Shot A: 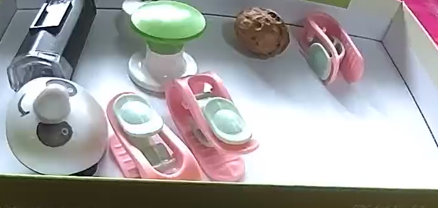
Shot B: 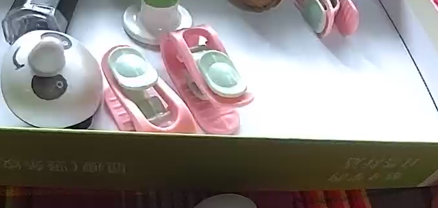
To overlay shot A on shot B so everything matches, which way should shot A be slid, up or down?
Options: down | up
up
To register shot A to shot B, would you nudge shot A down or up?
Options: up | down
up
